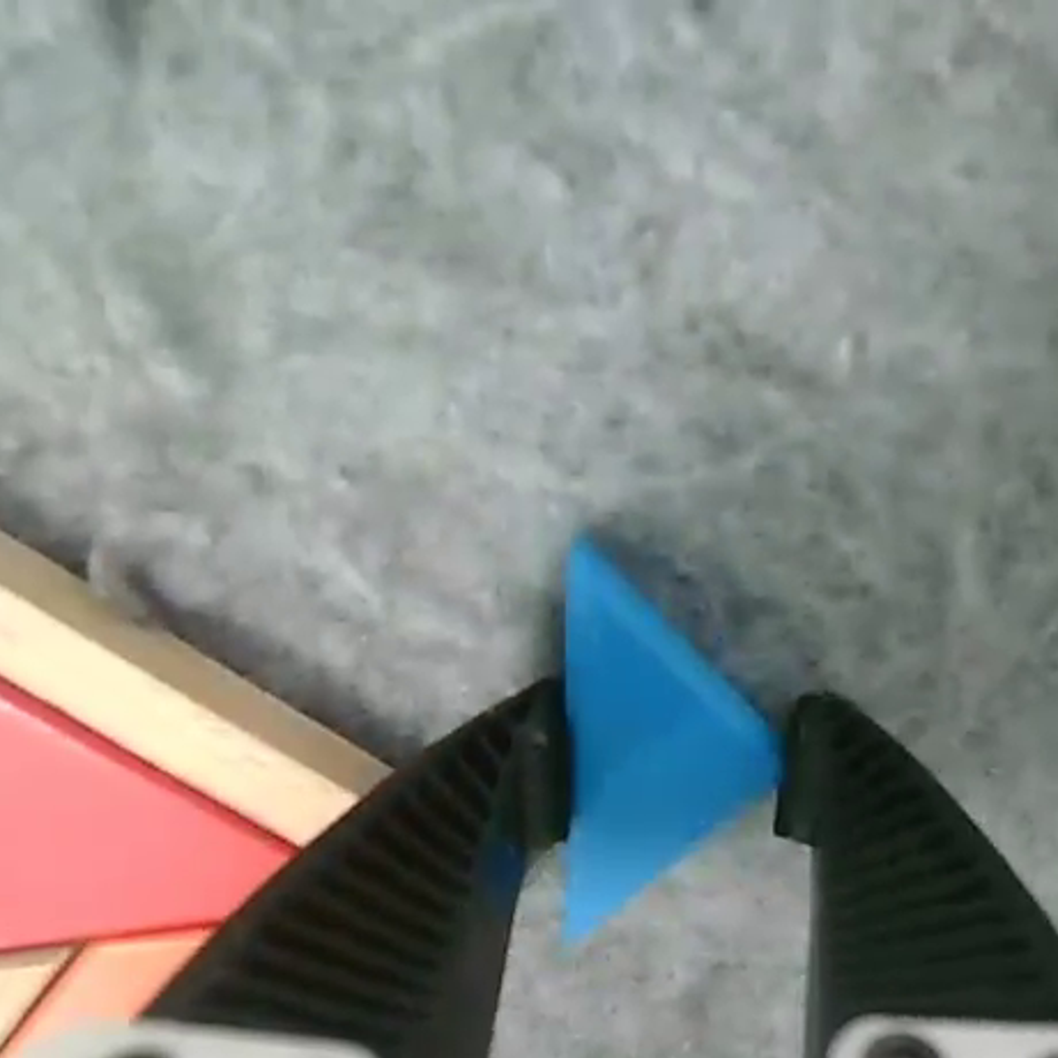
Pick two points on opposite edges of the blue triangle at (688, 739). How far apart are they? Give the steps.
Actual span: about 2.3 cm
Endpoints: (570, 739), (775, 740)
Span in pixels = sqrt((775 - 570)^2 + (740 - 739)^2) = 205 px
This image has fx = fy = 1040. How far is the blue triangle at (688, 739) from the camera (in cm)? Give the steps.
Distance = focal length * actual span / span in pixels = 1040 * 2.3 / 205 = 11.7 cm
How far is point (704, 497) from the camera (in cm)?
11.2
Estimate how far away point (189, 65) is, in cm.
9.8
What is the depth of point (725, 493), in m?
0.11
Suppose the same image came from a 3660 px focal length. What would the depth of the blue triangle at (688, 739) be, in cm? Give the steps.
Distance = focal length * actual span / span in pixels = 3660 * 2.3 / 205 = 41.1 cm
